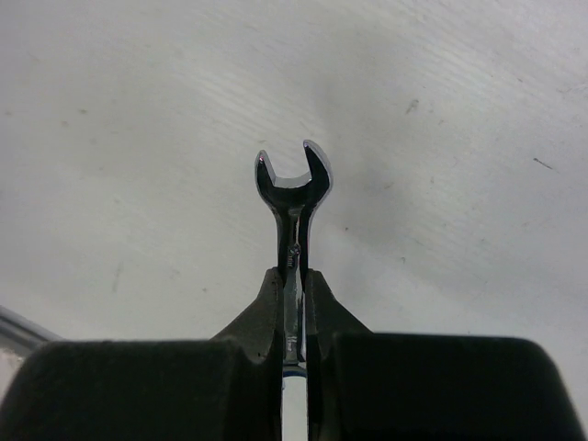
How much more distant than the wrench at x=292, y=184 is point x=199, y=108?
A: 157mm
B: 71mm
B: 71mm
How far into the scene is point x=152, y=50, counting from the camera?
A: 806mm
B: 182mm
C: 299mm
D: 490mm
B: 182mm
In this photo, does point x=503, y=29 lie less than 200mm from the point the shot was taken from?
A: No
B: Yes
B: Yes
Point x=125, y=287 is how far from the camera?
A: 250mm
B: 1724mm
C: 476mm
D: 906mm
A: 250mm
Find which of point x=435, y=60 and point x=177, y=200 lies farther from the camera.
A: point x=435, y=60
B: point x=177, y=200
B: point x=177, y=200
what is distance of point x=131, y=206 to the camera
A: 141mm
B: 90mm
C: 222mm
C: 222mm
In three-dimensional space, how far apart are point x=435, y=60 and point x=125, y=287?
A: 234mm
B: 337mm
A: 234mm
